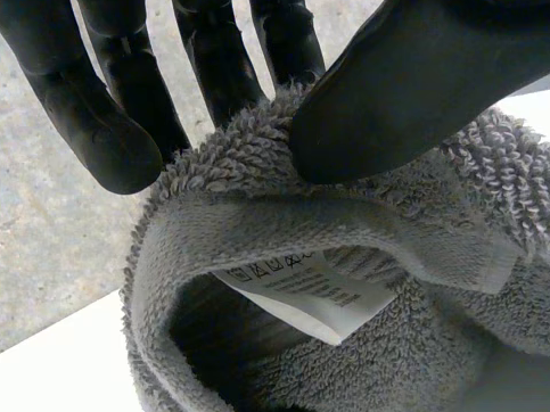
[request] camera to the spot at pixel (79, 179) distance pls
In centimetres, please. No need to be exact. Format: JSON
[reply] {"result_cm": 58}
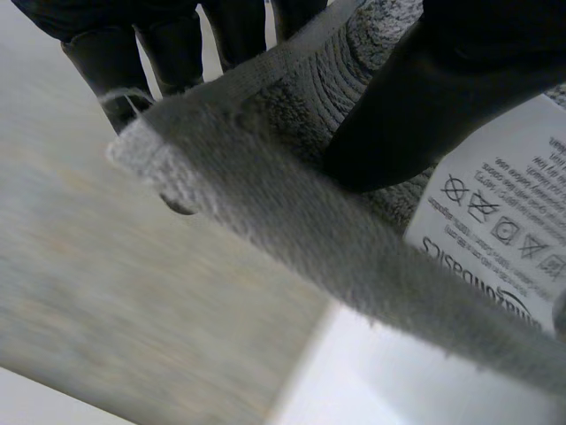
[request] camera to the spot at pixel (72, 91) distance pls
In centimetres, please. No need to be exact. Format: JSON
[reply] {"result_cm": 48}
